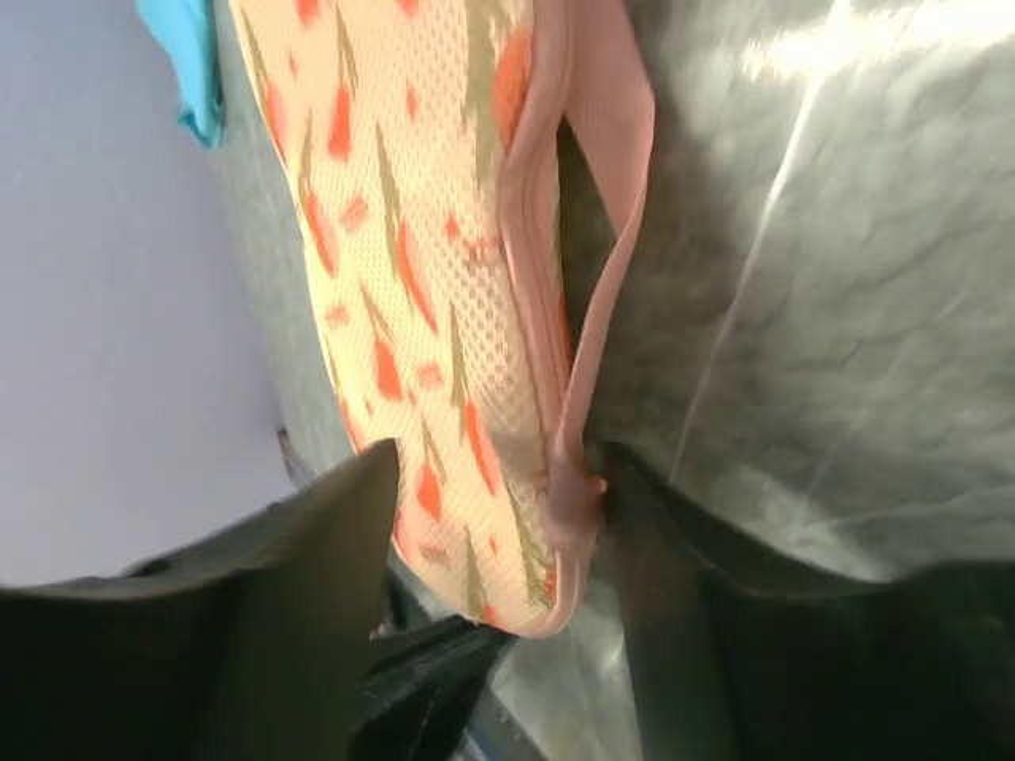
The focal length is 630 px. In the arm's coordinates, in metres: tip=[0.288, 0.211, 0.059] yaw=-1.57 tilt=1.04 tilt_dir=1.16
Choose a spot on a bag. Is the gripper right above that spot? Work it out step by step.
Bag: pixel (414, 111)
Where the gripper would land: (551, 434)
Error right in the image ≈ -0.050 m
Error up in the image ≈ 0.071 m
Image right, in the arm's axes = (cos(yaw), sin(yaw)) = (cos(-1.57), sin(-1.57)) = (0.001, -1.000)
Image up, in the arm's axes = (-sin(yaw), cos(yaw)) = (1.000, 0.001)
Move = error right × image right + error up × image up = -0.050 × (0.001, -1.000) + 0.071 × (1.000, 0.001) = (0.071, 0.050) m
Goal = tip + move = (0.288, 0.211) + (0.071, 0.050) = (0.359, 0.261) m
Distance to move = √(0.071² + 0.050²) = 0.087 m
Lined up (within 0.02 m)? 0.087 ≥ 0.02, so no
